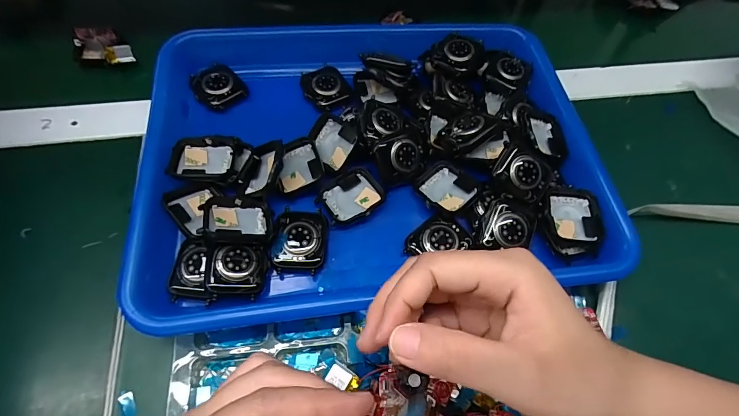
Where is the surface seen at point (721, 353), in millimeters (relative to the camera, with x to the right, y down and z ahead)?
(255, 105, 268)

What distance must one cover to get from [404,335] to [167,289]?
0.160 meters

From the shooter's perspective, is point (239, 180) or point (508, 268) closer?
point (508, 268)

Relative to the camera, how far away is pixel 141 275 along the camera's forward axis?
0.221 m

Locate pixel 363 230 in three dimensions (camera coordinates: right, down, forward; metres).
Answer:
(-0.005, 0.017, 0.265)

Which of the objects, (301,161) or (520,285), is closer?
(520,285)

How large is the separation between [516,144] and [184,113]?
0.255 m

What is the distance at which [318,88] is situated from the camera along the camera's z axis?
31.0cm

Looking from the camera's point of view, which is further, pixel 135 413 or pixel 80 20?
pixel 80 20

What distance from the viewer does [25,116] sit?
30.0 centimetres

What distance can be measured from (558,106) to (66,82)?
1489 millimetres

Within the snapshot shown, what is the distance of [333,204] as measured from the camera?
26.8 cm

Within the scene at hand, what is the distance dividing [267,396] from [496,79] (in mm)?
292

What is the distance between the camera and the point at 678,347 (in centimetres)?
27.7

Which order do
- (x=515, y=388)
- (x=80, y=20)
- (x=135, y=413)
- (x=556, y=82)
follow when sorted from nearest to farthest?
(x=515, y=388) < (x=135, y=413) < (x=556, y=82) < (x=80, y=20)

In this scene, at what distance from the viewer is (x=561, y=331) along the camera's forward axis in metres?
0.156

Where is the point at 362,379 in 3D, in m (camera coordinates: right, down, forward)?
(-0.004, 0.104, 0.224)

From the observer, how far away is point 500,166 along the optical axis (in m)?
0.262

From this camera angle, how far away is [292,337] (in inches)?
9.53

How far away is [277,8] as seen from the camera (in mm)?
1065

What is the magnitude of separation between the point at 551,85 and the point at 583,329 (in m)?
0.233

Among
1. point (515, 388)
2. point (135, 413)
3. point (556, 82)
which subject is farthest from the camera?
point (556, 82)

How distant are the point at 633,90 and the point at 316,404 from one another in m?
0.437
